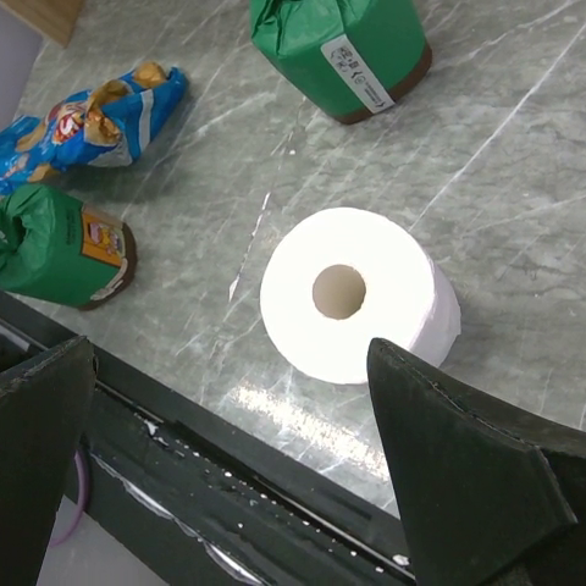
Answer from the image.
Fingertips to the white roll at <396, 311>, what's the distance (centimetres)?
15.5 centimetres.
